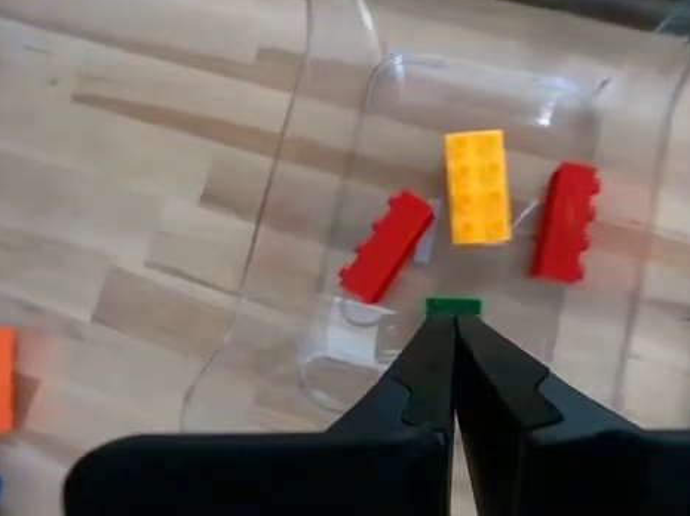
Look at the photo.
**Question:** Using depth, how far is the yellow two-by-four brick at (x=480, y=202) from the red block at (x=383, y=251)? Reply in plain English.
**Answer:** I'd say 6.1 cm.

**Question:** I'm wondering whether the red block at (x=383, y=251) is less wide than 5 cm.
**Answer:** Yes

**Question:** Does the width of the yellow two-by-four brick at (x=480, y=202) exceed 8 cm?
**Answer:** No

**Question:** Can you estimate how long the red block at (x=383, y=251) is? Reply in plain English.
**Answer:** Roughly 6.4 cm at its longest.

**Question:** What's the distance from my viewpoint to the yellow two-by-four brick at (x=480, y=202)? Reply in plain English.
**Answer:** About 27.0 cm from the camera.

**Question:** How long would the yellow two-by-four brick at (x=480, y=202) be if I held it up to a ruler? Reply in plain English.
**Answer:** close to 6.3 cm

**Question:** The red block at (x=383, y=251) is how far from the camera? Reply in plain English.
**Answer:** Approximately 26.5 cm.

